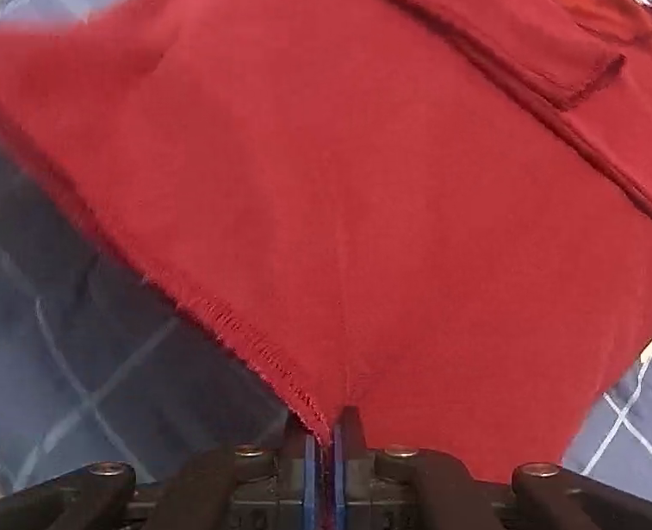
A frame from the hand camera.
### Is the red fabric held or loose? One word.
Held

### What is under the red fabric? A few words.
A dark checked cloth with white lines

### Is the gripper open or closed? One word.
Closed

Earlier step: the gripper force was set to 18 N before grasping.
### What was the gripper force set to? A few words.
18 N

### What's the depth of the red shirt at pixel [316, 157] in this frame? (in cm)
About 34.5 cm.

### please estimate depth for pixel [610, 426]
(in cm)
About 31.0 cm.

